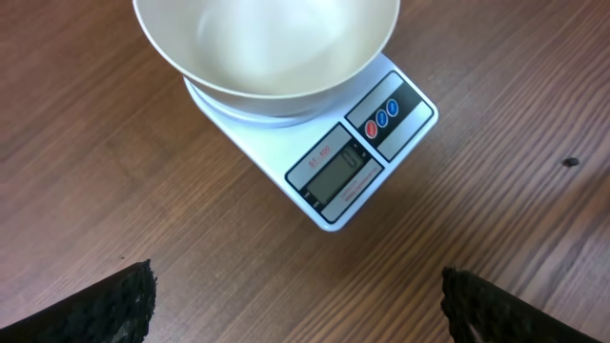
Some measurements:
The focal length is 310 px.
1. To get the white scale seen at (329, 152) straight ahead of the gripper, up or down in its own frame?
down
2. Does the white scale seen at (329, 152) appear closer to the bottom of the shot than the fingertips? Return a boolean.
false
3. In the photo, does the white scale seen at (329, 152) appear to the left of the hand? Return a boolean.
false
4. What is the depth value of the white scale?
255 millimeters
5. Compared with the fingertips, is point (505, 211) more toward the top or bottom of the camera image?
top
